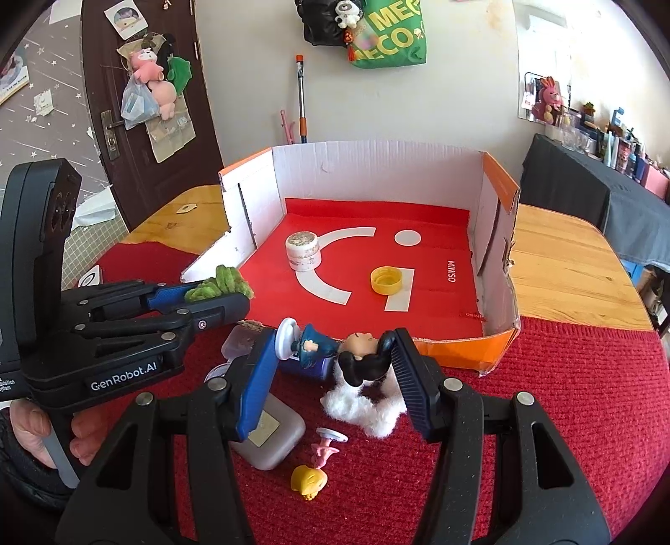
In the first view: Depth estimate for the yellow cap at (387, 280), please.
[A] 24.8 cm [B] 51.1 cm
[A]

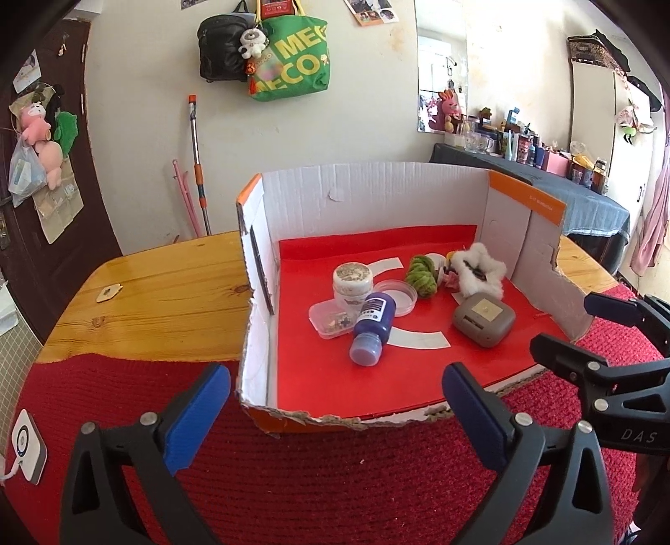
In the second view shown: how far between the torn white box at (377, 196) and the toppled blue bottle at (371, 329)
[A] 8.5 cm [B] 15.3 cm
[B]

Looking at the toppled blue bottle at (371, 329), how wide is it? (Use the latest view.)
2.6 cm

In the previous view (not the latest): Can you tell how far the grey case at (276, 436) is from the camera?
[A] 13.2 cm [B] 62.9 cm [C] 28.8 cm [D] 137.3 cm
[A]

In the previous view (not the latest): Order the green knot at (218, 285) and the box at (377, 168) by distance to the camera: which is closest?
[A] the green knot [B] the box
[A]

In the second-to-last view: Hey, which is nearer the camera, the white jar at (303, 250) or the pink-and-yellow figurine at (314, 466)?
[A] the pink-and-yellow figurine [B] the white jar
[A]

